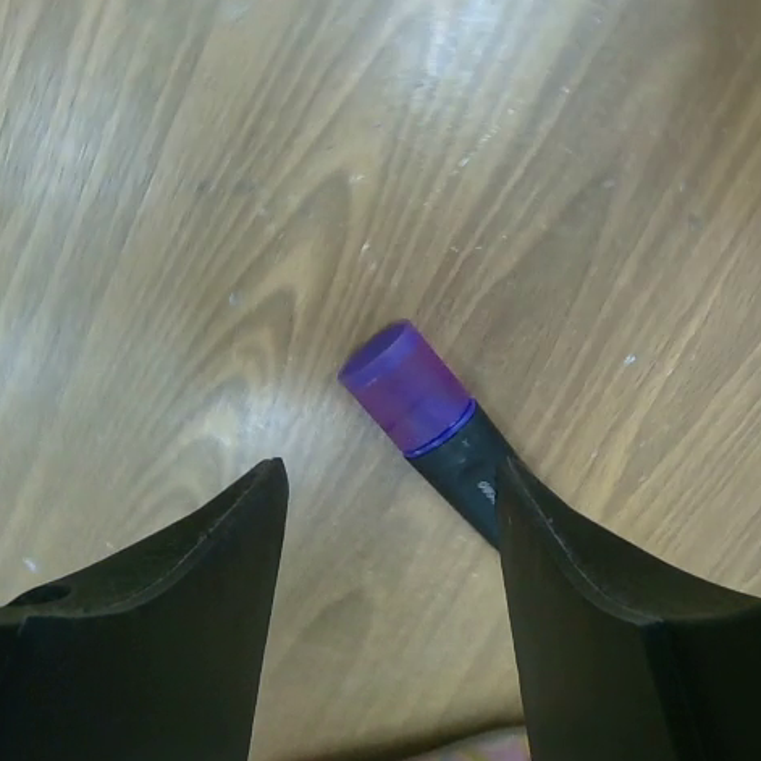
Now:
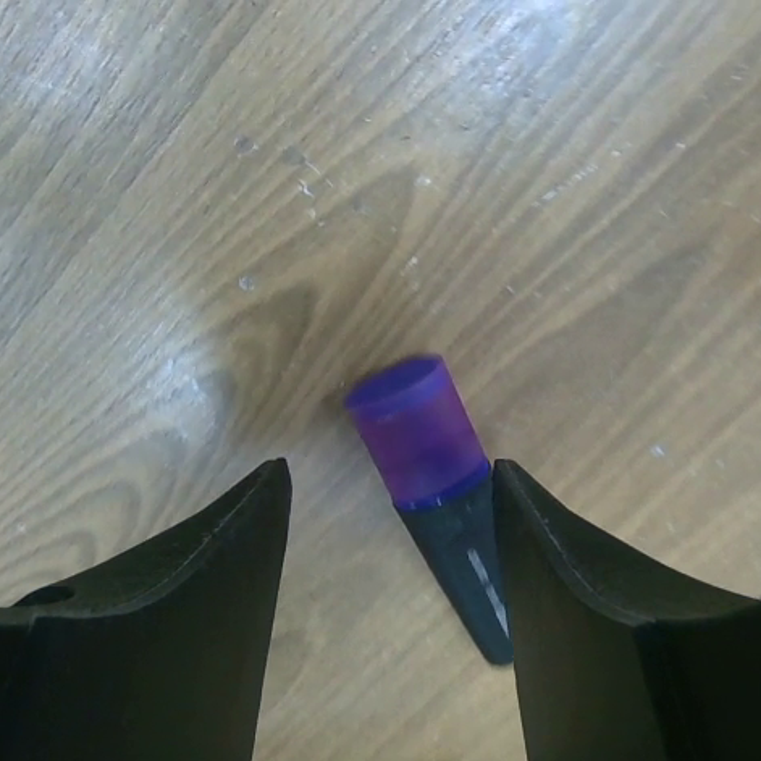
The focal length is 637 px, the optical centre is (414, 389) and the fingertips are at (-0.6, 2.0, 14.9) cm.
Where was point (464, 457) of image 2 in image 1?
[452, 403]
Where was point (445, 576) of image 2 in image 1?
[467, 510]
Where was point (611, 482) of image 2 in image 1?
[596, 398]
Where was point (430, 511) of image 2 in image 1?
[434, 453]
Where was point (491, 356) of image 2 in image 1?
[455, 310]
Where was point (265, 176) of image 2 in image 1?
[227, 208]
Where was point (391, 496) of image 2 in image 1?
[399, 449]
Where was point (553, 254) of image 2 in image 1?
[482, 210]
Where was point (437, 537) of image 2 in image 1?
[447, 475]
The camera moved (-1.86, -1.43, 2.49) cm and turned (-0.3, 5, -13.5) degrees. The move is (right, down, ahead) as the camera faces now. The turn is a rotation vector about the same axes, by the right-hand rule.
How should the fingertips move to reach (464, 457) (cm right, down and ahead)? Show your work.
In image 1: (452, 403)
Lens distortion: small
Corrected for the turn = (452, 403) rotated by (0.3, -5, 13.5) degrees = (393, 402)
Shift in x = 393 - 464 = -71 px
Pixels from centre = 393 - 414 = -21 px
Depth = (focal length * move right - pixels from centre * move ahead) / shift = (637 * (-1.86) - (-21) * 2.49) / (-71) = (-1184.82 - (-52.29)) / (-71) = -1132.53 / (-71) = 16.0 cm
Right of the camera = (x - centre x) * depth / focal length = (464 - 414) * 16.0 / 637 = 1.3 cm
Down from the camera = (y - centre y) * depth / focal length = (457 - 389) * 16.0 / 637 = 1.7 cm
Offset = (right, down, depth) - fingertips = (1.3, 1.7, 16.0) - (-0.6, 2.0, 14.9) = (1.9, -0.3, 1.1) cm
If I closed now, would that point be between the fingertips? maybe
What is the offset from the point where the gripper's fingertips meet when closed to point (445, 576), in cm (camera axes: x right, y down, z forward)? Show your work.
In image 1: (467, 510)
Lens distortion: small
Corrected for the turn = (467, 510) rotated by (0.3, -5, 13.5) degrees = (383, 509)
Shift in y = 509 - 576 = -67 px
Pixels from centre = 509 - 389 = 120 px
Depth = (focal length * move down - pixels from centre * move ahead) / shift = (637 * (-1.43) - 120 * 2.49) / (-67) = (-910.91 - 298.8) / (-67) = -1209.71 / (-67) = 18.1 cm
Right of the camera = (x - centre x) * depth / focal length = (445 - 414) * 18.1 / 637 = 0.9 cm
Down from the camera = (y - centre y) * depth / focal length = (576 - 389) * 18.1 / 637 = 5.3 cm
Offset = (right, down, depth) - fingertips = (0.9, 5.3, 18.1) - (-0.6, 2.0, 14.9) = (1.5, 3.3, 3.2) cm
If I closed now, would that point be between the fingertips? no
